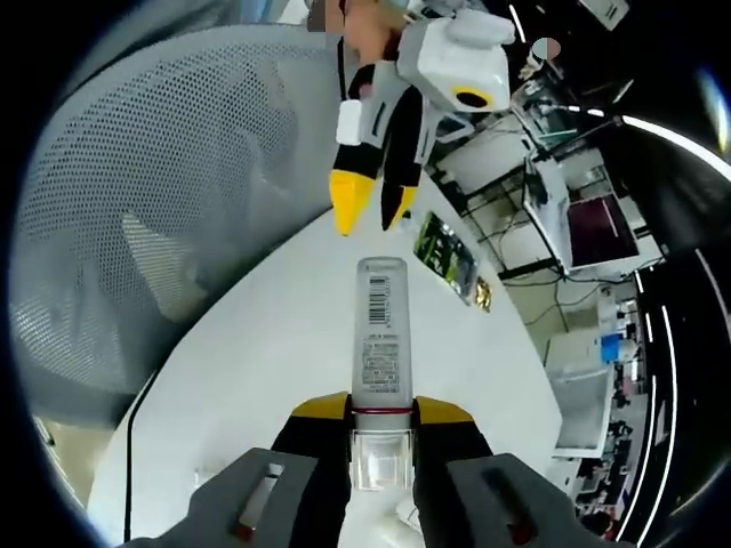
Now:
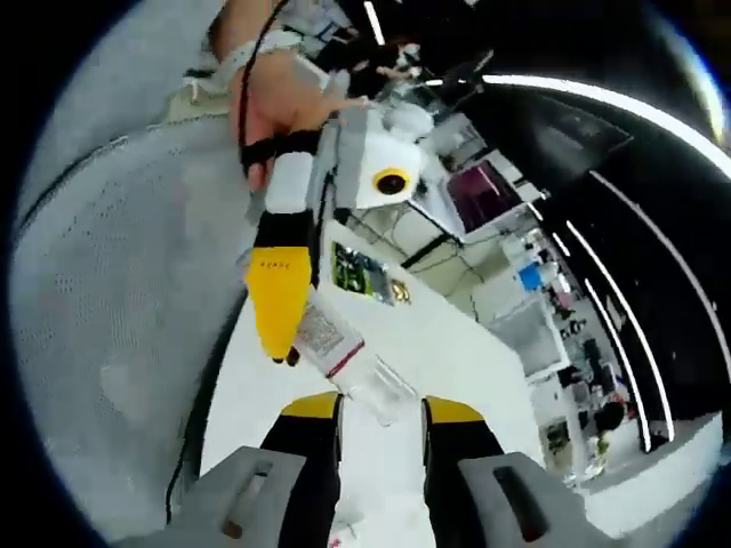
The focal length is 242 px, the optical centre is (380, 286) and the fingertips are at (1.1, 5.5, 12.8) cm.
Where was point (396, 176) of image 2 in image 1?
[478, 96]
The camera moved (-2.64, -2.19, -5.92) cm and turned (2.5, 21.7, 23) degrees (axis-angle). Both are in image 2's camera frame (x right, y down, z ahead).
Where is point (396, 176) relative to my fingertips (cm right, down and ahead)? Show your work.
Same point in image 1: (478, 96)
Lens distortion: too large to triangulate
Depth by eye ≈ 15.9 cm
Right of the camera ≈ 1.1 cm
Down from the camera ≈ -7.8 cm
Offset = (right, down, depth) − fingertips = (1.1, -7.8, 15.9) − (1.1, 5.5, 12.8) = (0.0, -13.3, 3.1) cm
Between the fingers? no
